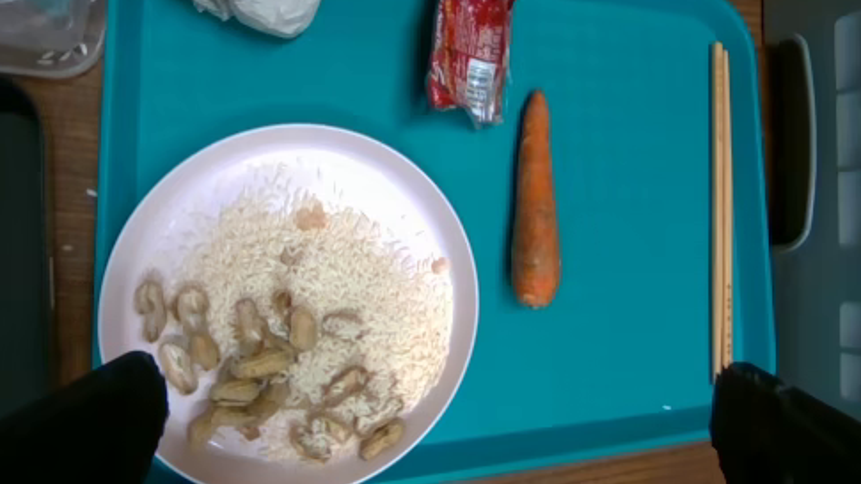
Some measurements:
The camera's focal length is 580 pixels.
whats the distance gripper tips -> the tray @ (x=586, y=385)
Reply in plain English.
=> Estimated at 0.297 m.
whats the distance gripper tips -> the white plate @ (x=341, y=162)
Reply in plain English.
=> Estimated at 0.225 m.
